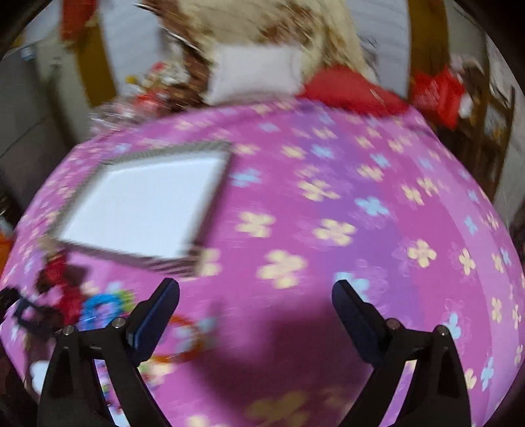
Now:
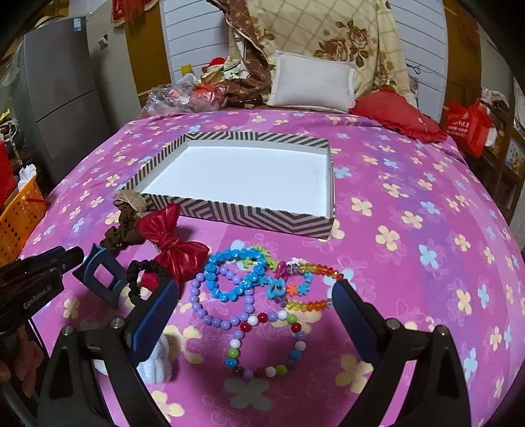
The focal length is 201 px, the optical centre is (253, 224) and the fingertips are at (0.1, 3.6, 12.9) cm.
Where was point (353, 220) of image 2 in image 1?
[235, 247]
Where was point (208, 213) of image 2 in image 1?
[94, 254]
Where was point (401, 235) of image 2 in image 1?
[309, 260]
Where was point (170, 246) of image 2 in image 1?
[66, 291]
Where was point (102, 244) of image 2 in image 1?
[35, 287]
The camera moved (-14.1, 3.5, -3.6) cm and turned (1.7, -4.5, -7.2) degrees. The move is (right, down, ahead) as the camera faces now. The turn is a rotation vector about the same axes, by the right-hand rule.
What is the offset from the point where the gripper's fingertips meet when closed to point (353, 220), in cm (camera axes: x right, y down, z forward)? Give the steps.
In image 1: (235, 247)
Lens distortion: too large to triangulate
Estimated depth ≈ 24.8 cm
Right of the camera ≈ 13.6 cm
Down from the camera ≈ -0.5 cm
From the fingertips = (right, down, depth) − fingertips = (13.6, -0.5, 24.8) − (0.1, 3.6, 12.9) = (13.5, -4.1, 11.9) cm
Between the fingers? no
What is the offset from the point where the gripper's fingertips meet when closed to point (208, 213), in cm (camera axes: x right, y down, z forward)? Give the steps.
In image 1: (94, 254)
Lens distortion: too large to triangulate
Estimated depth ≈ 25.6 cm
Right of the camera = (x − centre x) × depth ÷ focal length = (208 − 253) × 25.6 ÷ 201 = -5.7 cm
Down from the camera = (y − centre y) × depth ÷ focal length = (213 − 224) × 25.6 ÷ 201 = -1.4 cm
From the fingertips = (right, down, depth) − fingertips = (-5.7, -1.4, 25.6) − (0.1, 3.6, 12.9) = (-5.8, -5.0, 12.7) cm
Between the fingers? no
